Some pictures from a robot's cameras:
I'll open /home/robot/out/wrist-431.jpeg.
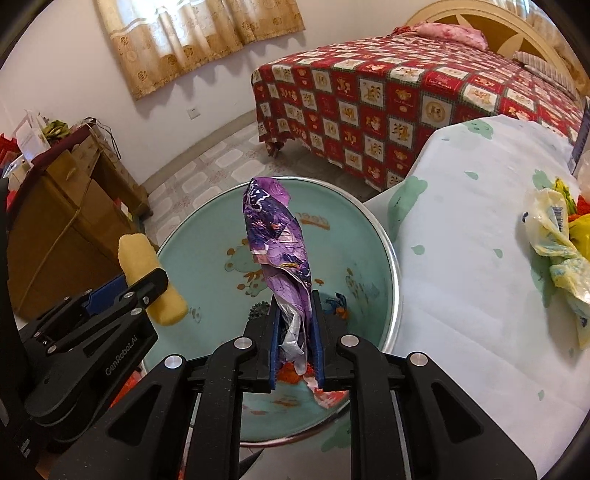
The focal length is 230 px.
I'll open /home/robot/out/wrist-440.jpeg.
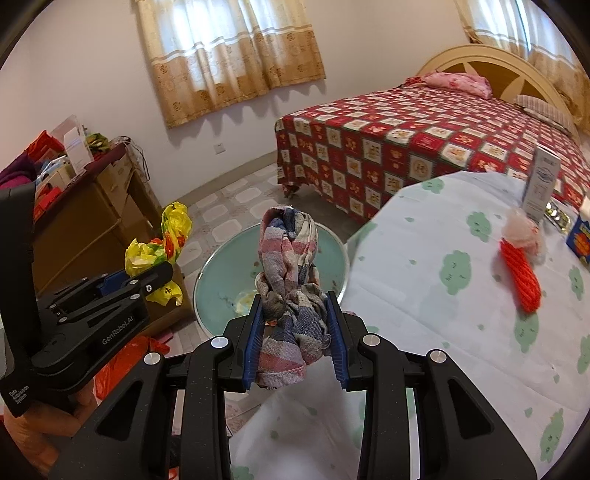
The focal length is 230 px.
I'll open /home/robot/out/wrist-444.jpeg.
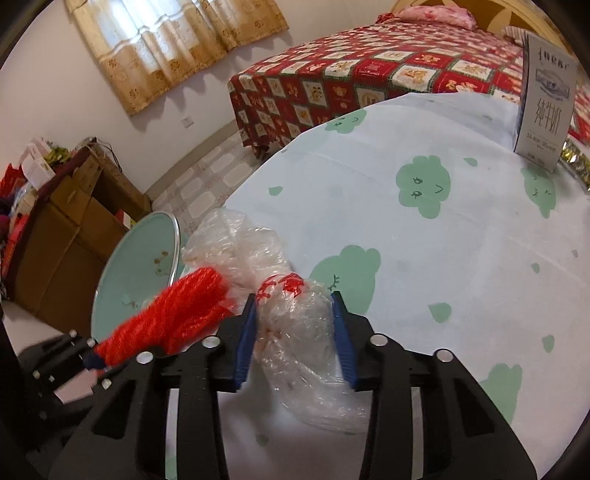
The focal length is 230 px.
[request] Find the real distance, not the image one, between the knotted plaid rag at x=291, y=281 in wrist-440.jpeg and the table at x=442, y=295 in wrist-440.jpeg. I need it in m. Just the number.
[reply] 0.192
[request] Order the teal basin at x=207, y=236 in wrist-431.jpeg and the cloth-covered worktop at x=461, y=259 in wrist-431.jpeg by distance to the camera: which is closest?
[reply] cloth-covered worktop
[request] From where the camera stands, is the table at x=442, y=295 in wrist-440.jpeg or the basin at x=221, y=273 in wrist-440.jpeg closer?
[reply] table
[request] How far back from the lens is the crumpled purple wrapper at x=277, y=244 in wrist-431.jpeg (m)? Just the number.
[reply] 0.118
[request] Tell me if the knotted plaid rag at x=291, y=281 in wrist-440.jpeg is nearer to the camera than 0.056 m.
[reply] no
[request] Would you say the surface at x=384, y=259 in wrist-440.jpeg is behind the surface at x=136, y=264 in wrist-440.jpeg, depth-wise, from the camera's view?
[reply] yes
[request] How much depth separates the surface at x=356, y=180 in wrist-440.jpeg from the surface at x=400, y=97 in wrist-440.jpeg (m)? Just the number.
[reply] 0.214
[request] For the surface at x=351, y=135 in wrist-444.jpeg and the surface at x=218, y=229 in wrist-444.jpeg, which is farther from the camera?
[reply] surface at x=351, y=135 in wrist-444.jpeg
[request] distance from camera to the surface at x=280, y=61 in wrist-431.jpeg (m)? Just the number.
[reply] 0.741
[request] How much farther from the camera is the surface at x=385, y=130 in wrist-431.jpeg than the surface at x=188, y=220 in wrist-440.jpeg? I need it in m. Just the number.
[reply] 0.340
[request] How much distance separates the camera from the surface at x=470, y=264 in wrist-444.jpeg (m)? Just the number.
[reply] 0.106
